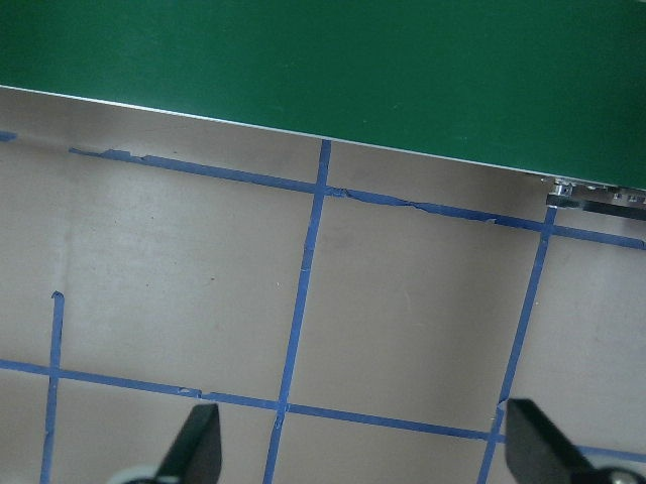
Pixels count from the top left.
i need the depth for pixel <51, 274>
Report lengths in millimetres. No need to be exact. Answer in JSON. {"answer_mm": 478}
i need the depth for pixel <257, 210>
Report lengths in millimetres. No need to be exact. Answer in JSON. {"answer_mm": 469}
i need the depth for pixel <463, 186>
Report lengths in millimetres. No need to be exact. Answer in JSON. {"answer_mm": 468}
